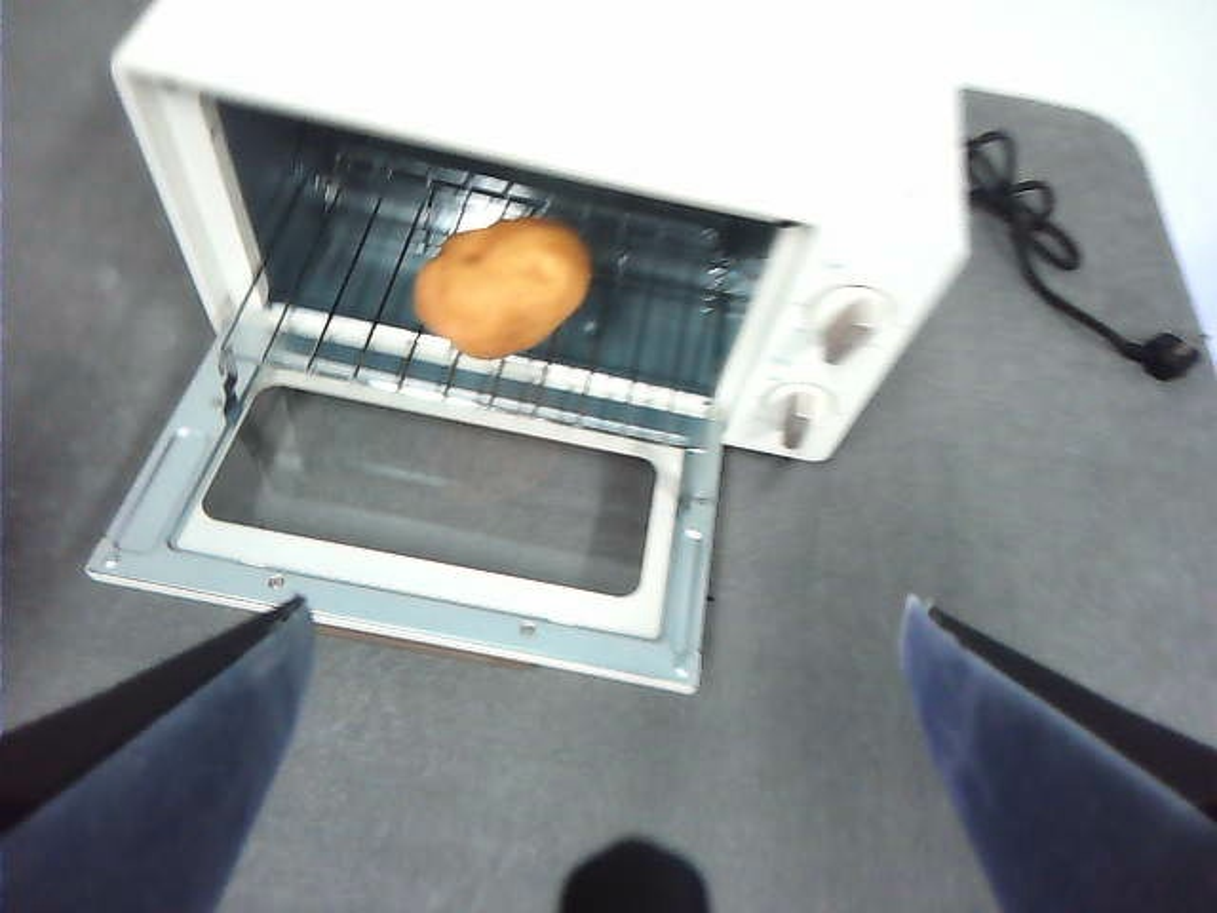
The maximum extent of the potato @ 502,286 is roughly 9.0 cm.
Seen from the camera, the oven @ 569,96 lies at a depth of 36.7 cm.
From where the picture was taken, the potato @ 502,286 is about 40.5 cm away.
The real width of the potato @ 502,286 is roughly 6.2 cm.
